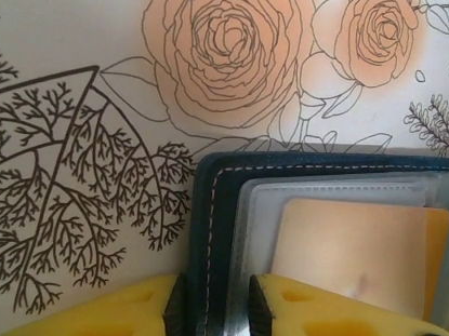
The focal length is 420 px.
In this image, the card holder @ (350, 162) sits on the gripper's right.
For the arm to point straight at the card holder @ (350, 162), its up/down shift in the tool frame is 0.02 meters up.
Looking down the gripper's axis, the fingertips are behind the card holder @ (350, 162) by 0.02 meters.
